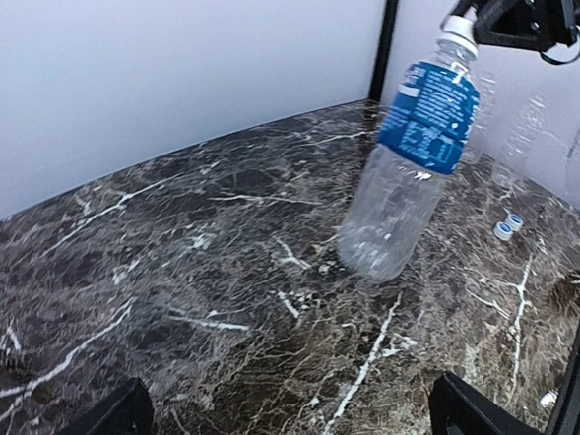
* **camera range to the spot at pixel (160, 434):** 23.3 centimeters
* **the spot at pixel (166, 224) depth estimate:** 44.2 centimeters
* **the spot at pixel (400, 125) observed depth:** 21.8 centimeters
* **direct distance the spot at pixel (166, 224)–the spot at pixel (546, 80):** 87.6 centimeters
